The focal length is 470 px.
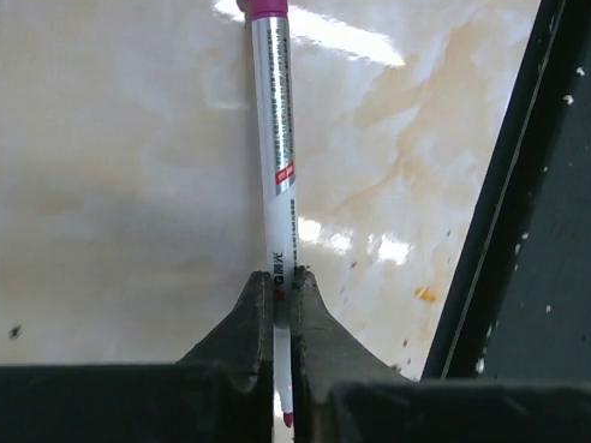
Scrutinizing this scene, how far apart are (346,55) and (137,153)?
0.243 ft

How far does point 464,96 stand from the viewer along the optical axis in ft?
0.53

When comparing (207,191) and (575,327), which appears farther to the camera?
(575,327)

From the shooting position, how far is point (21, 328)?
15.0cm

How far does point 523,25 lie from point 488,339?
11.2 centimetres

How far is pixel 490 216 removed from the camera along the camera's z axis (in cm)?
17.4

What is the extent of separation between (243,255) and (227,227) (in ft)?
0.04

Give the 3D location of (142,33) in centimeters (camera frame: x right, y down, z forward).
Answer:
(-4.7, -5.7, 14.1)

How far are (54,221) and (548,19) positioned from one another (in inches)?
7.14

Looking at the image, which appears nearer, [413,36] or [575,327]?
[413,36]

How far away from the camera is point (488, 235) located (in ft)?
0.57

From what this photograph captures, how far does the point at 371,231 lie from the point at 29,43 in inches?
4.84

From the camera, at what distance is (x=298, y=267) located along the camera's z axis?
14.4 centimetres

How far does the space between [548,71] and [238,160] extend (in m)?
0.12

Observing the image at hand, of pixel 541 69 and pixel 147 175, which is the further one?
pixel 541 69

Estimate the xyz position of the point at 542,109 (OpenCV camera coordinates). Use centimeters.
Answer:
(8.9, -4.0, 17.0)

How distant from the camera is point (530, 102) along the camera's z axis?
17.0 centimetres

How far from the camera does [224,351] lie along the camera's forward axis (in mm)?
85

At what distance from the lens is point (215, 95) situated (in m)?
0.15

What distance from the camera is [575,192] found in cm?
17.2

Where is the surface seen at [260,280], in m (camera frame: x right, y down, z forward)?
(-0.010, 0.017, 0.134)
